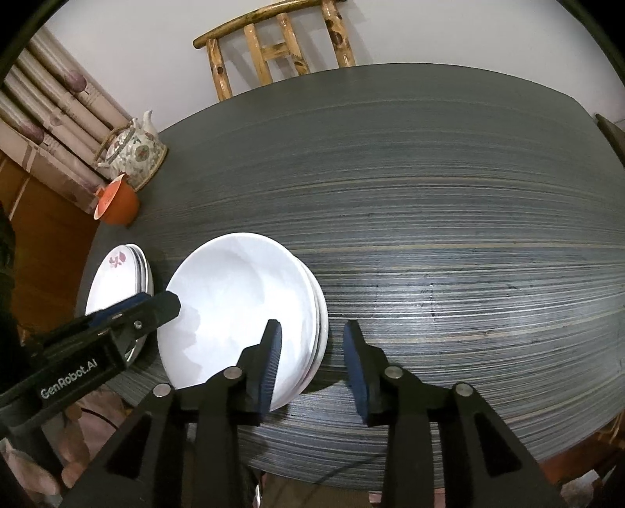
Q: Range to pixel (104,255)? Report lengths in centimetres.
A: I'd say 36.0 cm.
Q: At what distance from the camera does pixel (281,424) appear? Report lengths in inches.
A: Pixel (281,424) sits about 6.7 in away.
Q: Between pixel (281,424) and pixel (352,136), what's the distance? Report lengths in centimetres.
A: approx 31.3 cm
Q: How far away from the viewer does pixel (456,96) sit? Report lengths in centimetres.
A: Estimated at 24.6 cm.
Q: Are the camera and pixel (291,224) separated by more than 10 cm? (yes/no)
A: yes
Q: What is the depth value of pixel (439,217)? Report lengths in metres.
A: It's about 0.196 m away.
